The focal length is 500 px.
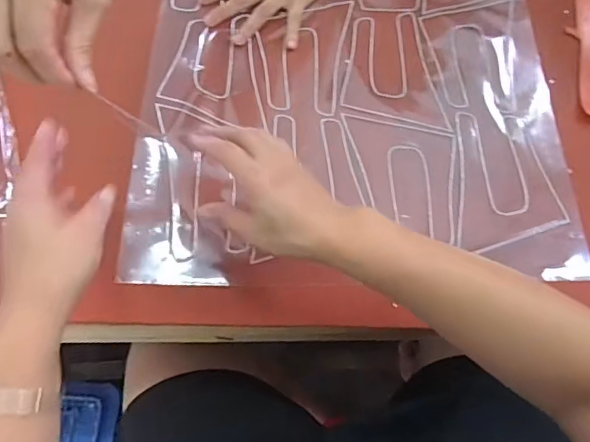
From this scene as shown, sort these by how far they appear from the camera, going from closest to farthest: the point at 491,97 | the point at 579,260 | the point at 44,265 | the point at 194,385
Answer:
the point at 44,265, the point at 579,260, the point at 491,97, the point at 194,385

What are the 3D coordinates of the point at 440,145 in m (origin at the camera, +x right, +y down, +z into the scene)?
(0.154, -0.080, 0.511)

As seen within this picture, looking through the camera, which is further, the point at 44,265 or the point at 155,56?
the point at 155,56

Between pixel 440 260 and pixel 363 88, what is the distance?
26.3 centimetres

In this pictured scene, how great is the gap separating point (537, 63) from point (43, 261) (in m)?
0.524

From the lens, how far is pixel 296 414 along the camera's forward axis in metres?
0.530

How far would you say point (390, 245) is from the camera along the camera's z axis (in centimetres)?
35.9

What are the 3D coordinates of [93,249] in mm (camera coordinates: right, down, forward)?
(-139, 19, 354)

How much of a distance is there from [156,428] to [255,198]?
342 millimetres

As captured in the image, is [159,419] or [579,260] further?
[159,419]

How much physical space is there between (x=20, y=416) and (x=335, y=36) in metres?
0.464

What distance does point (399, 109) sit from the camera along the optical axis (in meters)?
0.534

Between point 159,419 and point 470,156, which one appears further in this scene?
point 159,419

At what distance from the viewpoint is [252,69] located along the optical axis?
552 mm

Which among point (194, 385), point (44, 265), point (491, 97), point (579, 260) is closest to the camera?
point (44, 265)

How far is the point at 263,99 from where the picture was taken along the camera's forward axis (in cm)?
53.8

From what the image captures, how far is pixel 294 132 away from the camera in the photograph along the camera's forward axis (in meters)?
0.522

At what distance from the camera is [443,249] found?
1.159 feet

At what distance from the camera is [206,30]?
565mm

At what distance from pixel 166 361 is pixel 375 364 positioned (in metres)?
0.629

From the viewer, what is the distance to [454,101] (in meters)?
0.530

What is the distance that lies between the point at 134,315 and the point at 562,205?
0.423 metres

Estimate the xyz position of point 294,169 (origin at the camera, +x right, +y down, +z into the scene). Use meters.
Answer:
(0.000, -0.040, 0.380)
